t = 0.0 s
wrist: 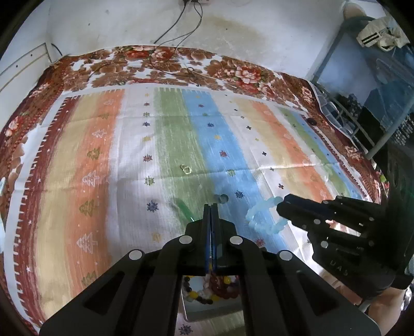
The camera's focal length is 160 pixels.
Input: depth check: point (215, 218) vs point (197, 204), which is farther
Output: point (197, 204)
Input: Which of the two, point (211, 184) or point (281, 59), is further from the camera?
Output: point (281, 59)
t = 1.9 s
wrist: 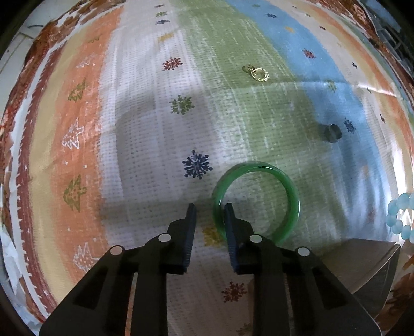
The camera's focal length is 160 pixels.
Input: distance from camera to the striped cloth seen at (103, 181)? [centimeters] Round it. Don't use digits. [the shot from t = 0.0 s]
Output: twenty-seven centimetres
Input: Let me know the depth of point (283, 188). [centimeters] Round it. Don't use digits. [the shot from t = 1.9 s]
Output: twelve centimetres
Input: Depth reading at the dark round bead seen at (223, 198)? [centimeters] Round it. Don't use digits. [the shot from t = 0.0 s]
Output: thirty-three centimetres
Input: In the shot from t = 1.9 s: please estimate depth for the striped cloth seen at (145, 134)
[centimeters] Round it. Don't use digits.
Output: thirteen centimetres
